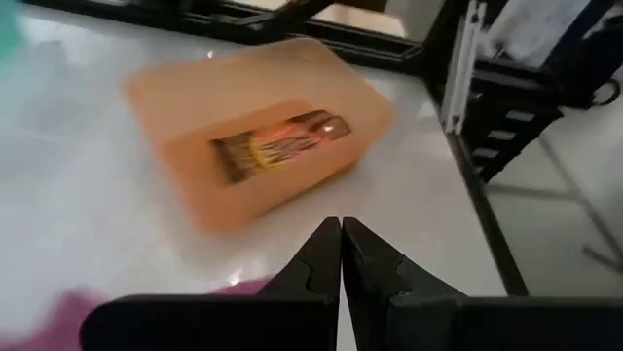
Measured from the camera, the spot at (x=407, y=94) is 41.0 cm away.
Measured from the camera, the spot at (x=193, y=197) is 24.0 cm away.
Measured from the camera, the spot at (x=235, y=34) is 38.6 cm away.
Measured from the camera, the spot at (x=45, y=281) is 19.1 cm away.
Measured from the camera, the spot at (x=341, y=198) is 28.2 cm away.
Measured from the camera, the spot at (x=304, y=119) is 30.8 cm away.
